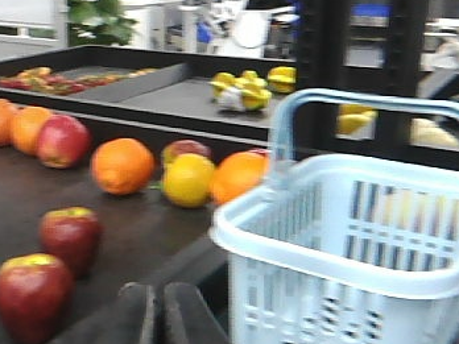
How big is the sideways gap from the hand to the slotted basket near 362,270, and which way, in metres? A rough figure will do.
With respect to the gripper tips, the lateral displacement of the slotted basket near 362,270 is 0.14m to the right.
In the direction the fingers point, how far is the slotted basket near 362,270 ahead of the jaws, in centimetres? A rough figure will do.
Looking down the gripper's axis, the fingertips are behind the slotted basket near 362,270 by 29cm.
